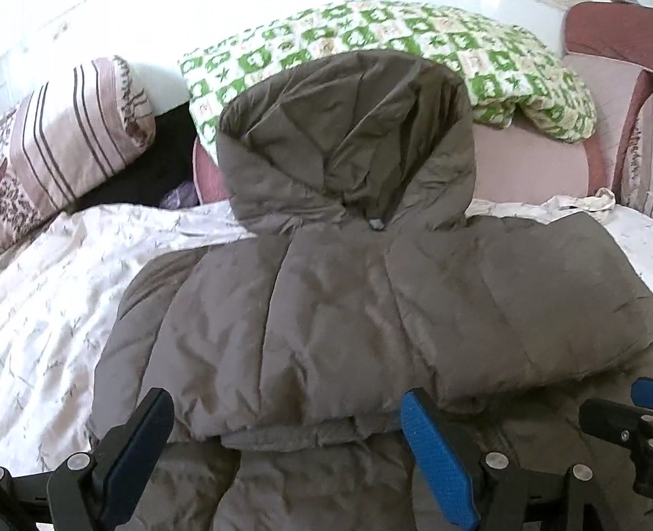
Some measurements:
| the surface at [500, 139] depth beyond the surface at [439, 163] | 4.2 in |
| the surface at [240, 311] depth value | 7.3 in |
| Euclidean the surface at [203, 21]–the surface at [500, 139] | 25.2 in |
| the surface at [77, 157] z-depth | 15.2 in |
